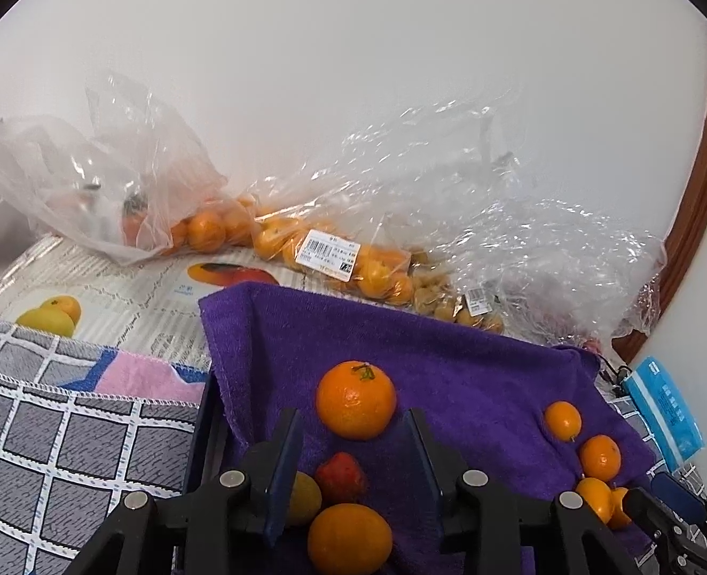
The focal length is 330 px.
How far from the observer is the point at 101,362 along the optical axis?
0.498 feet

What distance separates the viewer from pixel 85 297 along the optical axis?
189 millimetres

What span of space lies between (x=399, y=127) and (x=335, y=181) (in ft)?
0.274

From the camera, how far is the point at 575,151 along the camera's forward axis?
36.7 cm

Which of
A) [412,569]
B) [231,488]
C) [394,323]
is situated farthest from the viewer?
[394,323]

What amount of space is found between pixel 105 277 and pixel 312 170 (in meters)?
0.219

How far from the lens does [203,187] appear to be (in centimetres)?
26.4

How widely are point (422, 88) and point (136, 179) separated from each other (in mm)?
307

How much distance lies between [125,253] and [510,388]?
34.9cm

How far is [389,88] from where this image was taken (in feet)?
1.062

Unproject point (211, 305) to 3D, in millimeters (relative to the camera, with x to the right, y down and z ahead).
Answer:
(-84, 9, 182)

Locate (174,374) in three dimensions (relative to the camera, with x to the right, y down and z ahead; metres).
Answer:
(-0.106, 0.048, 0.168)

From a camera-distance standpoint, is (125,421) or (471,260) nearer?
(125,421)

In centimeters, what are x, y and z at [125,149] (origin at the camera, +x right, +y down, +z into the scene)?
(-15.0, -9.9, 16.8)

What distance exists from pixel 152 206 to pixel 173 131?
60 millimetres

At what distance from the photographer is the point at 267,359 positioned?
188mm

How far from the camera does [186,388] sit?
16.3 centimetres

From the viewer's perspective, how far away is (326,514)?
0.339ft

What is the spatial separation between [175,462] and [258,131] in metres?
0.336

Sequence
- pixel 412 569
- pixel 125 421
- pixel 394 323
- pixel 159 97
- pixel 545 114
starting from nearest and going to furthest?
pixel 412 569
pixel 125 421
pixel 394 323
pixel 159 97
pixel 545 114

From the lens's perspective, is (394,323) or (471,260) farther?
(471,260)

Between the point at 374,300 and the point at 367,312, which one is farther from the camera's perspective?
the point at 374,300

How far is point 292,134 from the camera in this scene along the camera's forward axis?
33.9cm
